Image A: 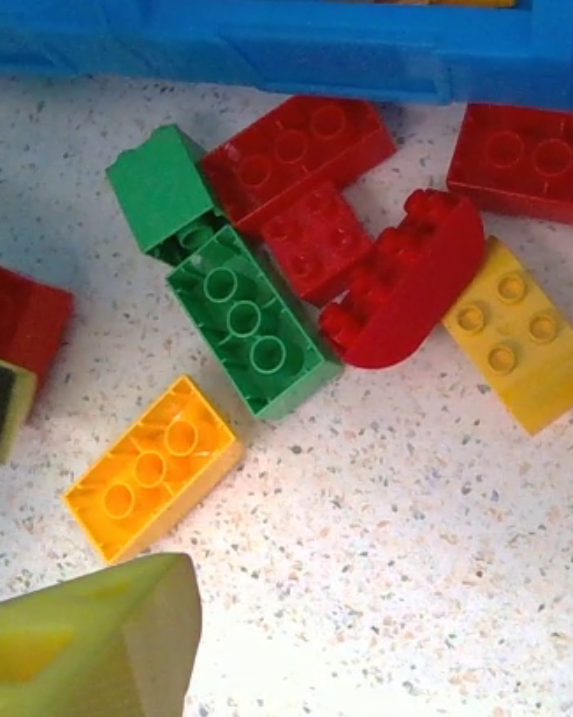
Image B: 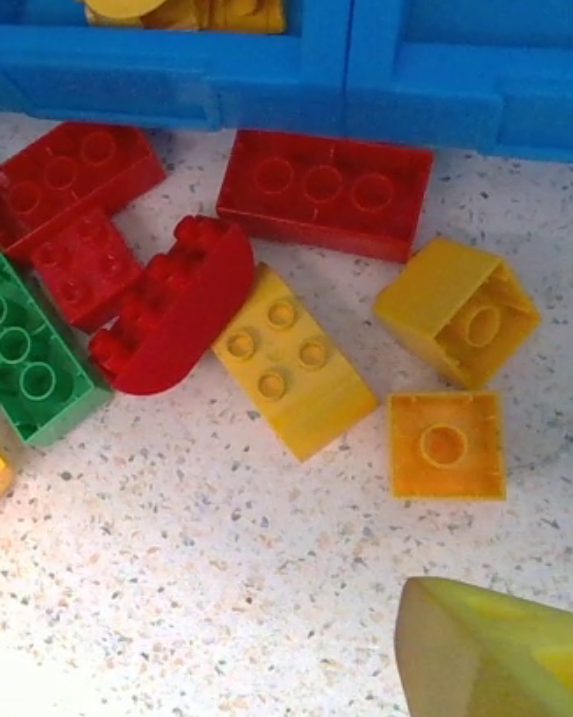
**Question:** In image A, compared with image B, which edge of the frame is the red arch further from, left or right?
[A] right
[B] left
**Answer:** [B] left

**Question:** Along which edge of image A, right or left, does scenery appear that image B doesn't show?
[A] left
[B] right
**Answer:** [A] left

